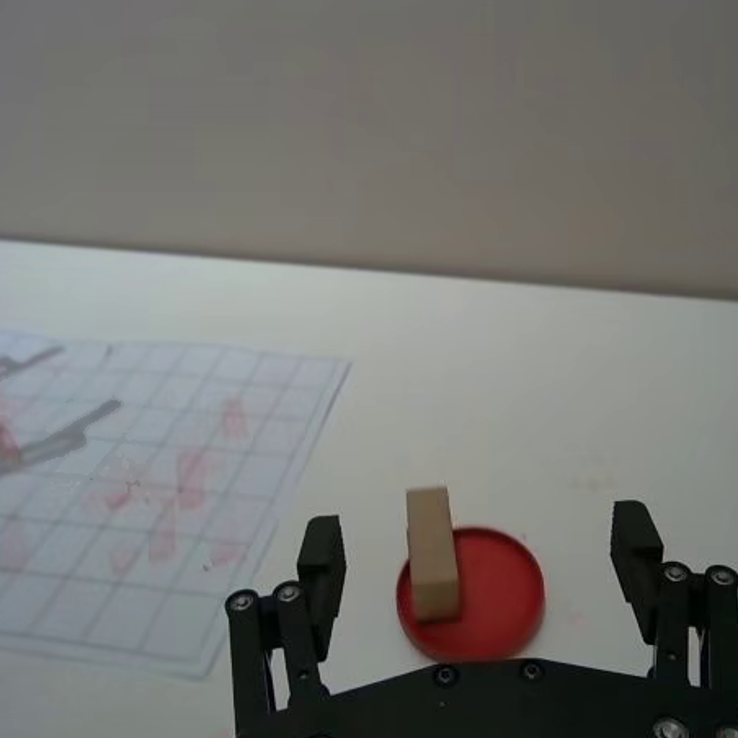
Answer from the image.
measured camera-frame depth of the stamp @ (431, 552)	260 mm.
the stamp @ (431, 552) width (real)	18 mm.
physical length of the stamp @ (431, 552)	54 mm.
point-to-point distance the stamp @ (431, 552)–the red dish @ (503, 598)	42 mm.
